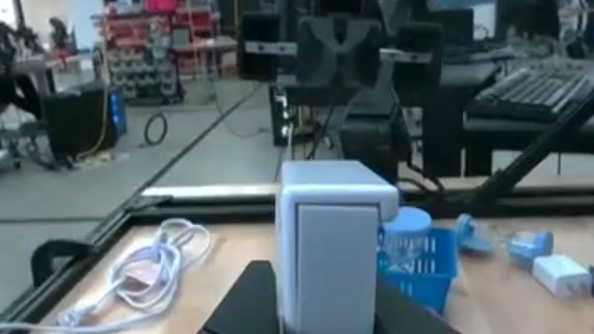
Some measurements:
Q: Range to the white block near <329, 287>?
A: 7.9 cm.
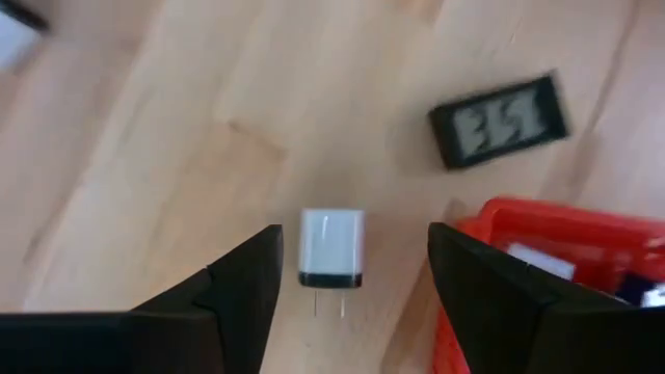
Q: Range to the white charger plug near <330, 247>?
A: 14.9 cm.
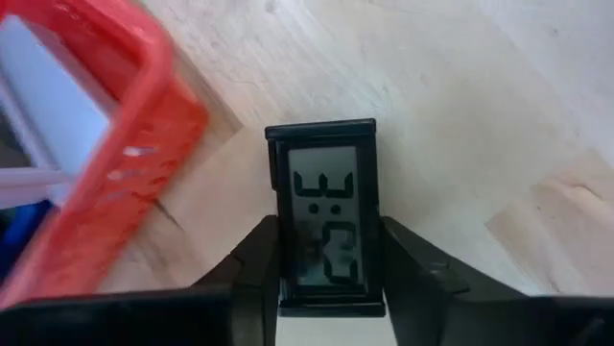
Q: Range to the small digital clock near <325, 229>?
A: 9.4 cm.
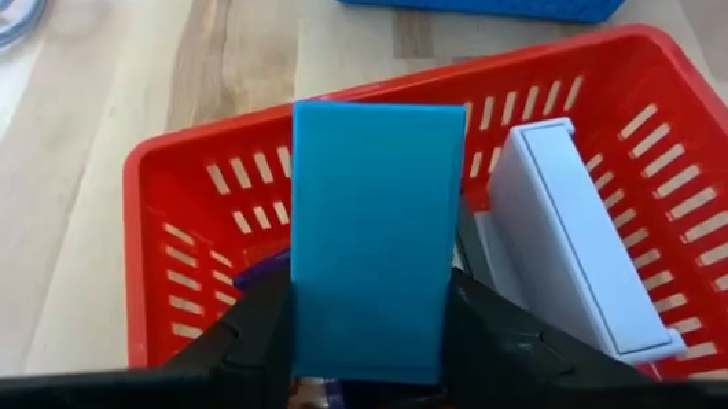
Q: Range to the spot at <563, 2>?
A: 19.2 cm.
